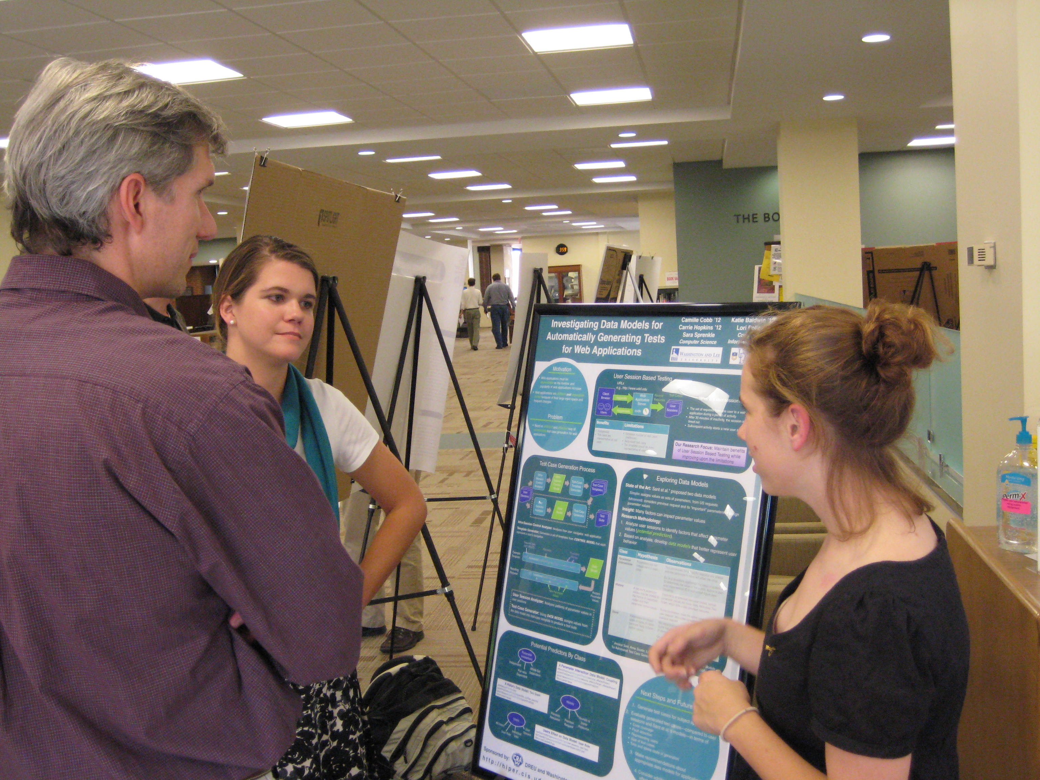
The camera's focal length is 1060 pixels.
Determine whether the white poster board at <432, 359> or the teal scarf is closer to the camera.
The teal scarf.
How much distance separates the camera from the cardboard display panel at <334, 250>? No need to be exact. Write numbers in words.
Nine feet.
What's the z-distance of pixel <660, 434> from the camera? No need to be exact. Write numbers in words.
Seven feet.
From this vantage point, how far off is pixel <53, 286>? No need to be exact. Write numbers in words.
Five feet.
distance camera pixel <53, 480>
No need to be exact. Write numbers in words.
Five feet.
